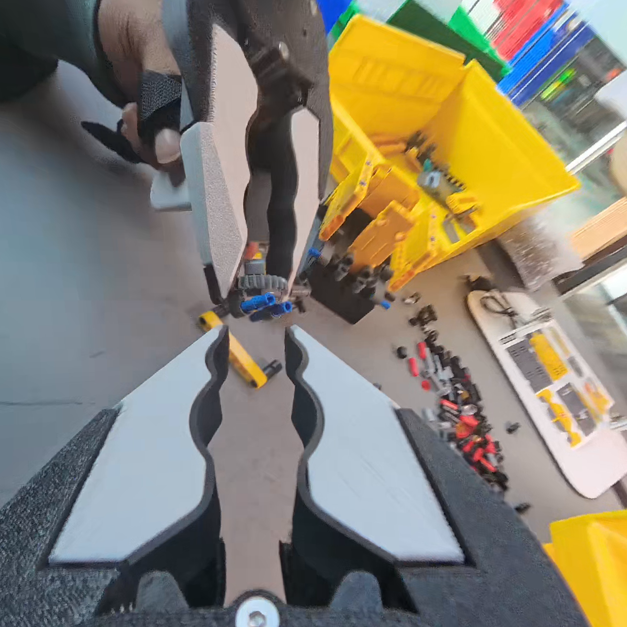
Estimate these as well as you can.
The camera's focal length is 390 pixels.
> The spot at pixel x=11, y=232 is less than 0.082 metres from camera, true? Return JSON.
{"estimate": false}
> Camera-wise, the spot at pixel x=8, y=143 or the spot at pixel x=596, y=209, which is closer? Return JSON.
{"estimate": "spot at pixel x=8, y=143"}
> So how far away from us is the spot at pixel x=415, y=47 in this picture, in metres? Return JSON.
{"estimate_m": 0.466}
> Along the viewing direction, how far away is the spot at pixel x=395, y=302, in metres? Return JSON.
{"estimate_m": 0.369}
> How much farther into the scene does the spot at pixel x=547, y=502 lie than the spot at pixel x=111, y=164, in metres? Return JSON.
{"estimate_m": 0.075}
